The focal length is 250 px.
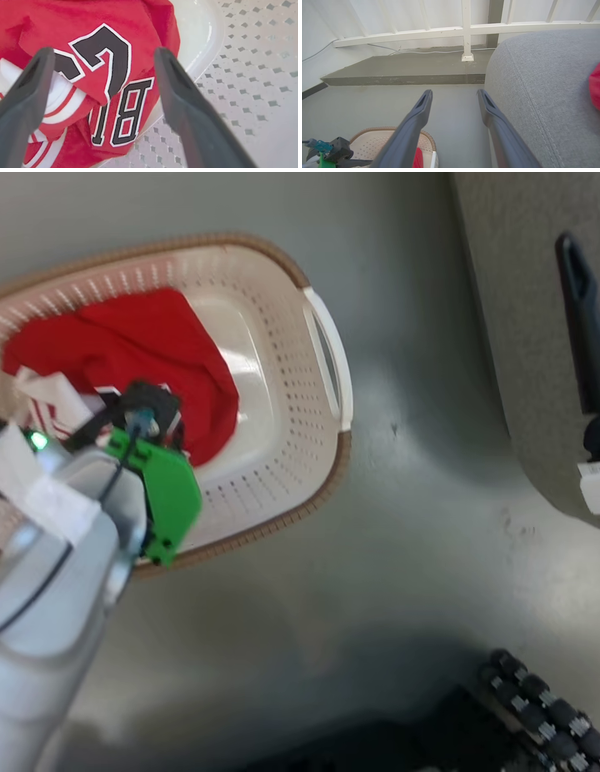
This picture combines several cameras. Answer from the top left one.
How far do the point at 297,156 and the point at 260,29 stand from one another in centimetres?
9.8

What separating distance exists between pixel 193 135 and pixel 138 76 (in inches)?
5.91

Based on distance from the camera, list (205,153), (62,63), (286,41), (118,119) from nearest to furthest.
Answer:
(205,153)
(62,63)
(286,41)
(118,119)

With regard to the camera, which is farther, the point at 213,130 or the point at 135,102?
the point at 135,102

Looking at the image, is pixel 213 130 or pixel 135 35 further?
pixel 135 35

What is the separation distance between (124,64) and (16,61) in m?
0.081

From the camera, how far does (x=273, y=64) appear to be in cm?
20.0

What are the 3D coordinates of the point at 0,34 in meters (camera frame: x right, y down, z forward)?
(-0.104, -0.033, 0.159)

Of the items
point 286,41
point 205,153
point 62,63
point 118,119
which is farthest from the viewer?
point 118,119

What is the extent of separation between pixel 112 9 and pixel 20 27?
0.236 feet

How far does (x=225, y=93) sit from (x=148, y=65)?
0.065 metres

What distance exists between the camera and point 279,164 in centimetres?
15.9

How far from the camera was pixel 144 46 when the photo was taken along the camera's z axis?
0.204 metres

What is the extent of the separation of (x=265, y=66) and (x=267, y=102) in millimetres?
30

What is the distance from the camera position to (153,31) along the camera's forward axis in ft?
0.685

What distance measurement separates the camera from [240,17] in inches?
8.89

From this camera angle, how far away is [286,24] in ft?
0.632

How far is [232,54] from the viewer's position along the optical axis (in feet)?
0.771

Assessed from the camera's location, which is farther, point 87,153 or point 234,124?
point 87,153

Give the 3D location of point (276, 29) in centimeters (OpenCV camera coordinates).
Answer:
(9.1, -4.1, 20.0)

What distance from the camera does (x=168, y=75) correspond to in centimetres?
9.1

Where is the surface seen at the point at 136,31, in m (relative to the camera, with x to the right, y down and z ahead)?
(-0.009, -0.042, 0.202)

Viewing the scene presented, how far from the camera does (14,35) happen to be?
162 millimetres
